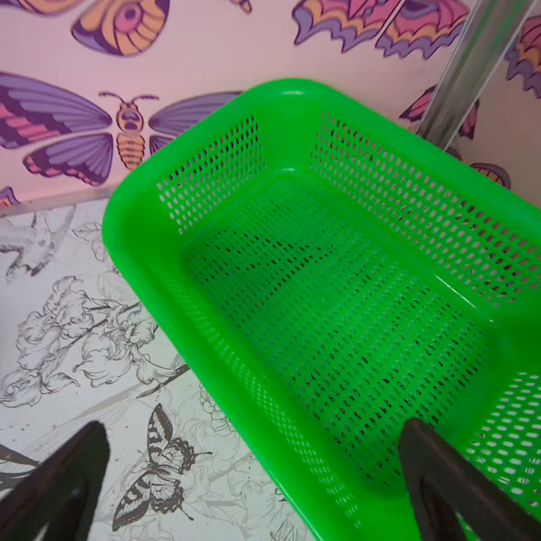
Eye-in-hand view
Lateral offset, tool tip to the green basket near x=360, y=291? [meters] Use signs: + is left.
-0.110

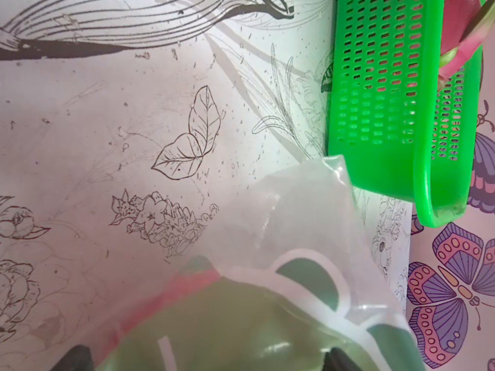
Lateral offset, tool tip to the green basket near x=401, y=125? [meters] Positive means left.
-0.157

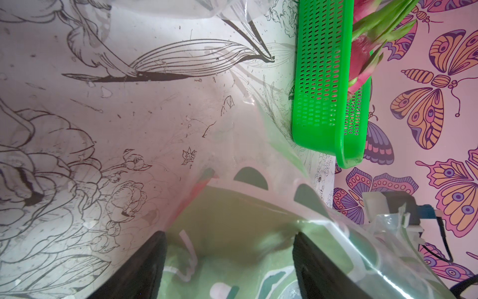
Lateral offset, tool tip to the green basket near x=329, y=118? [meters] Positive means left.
-0.158

